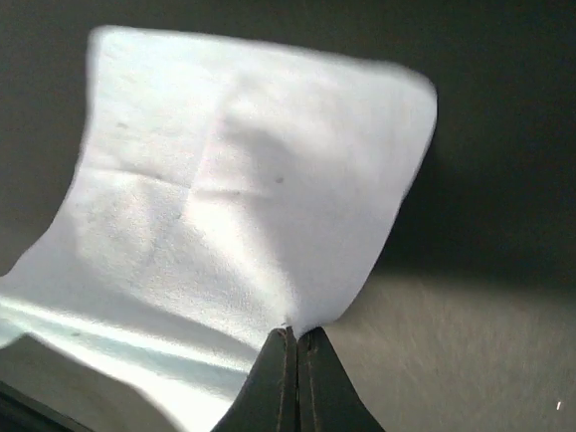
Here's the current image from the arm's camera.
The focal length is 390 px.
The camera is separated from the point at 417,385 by 13.1 cm.
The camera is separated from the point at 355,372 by 13.9 cm.
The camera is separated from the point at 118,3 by 14.4 cm.
